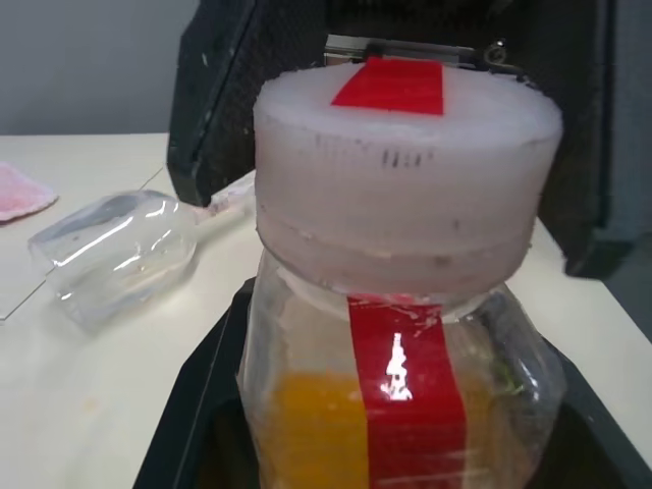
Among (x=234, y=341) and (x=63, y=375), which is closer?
(x=234, y=341)

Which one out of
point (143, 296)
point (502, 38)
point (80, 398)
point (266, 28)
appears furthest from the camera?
point (143, 296)

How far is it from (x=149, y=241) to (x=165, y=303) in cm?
4.6

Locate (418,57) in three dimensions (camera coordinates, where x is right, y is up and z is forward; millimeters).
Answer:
(21, 42, 89)

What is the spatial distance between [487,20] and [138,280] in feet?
0.80

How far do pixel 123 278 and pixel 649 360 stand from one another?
12.40 inches

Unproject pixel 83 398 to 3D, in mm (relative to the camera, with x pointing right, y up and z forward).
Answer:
(-128, -81, 212)

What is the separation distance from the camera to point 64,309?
272 millimetres

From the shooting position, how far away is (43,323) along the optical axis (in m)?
0.26

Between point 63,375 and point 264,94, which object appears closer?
point 264,94

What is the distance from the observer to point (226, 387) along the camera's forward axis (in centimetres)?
6.1

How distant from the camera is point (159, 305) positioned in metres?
0.27

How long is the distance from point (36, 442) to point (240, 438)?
0.627 feet

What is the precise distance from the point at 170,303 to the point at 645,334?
304 millimetres

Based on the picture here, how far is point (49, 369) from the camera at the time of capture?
0.23m

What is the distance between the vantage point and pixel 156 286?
0.28 meters

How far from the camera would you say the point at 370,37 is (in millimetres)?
87

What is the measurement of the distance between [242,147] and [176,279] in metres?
0.25

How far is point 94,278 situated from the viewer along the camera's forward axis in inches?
9.25

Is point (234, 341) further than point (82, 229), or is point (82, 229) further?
point (82, 229)

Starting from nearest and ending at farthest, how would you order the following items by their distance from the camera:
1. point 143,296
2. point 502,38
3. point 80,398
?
point 502,38
point 80,398
point 143,296

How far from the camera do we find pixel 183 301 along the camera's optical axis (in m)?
0.28

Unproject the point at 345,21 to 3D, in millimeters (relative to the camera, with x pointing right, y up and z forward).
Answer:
(5, 47, 84)
